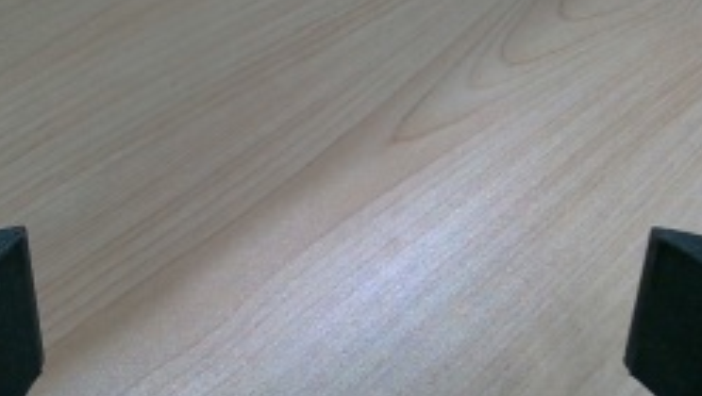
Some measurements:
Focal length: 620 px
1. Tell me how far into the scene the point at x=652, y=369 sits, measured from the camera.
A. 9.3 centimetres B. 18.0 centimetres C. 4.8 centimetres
A
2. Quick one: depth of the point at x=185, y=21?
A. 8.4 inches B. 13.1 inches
A
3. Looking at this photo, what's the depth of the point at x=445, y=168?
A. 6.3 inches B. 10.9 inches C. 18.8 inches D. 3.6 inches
A
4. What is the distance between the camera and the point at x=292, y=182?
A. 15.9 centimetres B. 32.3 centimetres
A
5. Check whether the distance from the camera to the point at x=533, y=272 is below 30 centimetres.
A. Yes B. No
A
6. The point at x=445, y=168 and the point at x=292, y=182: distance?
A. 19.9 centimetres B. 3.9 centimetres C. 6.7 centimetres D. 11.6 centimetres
B
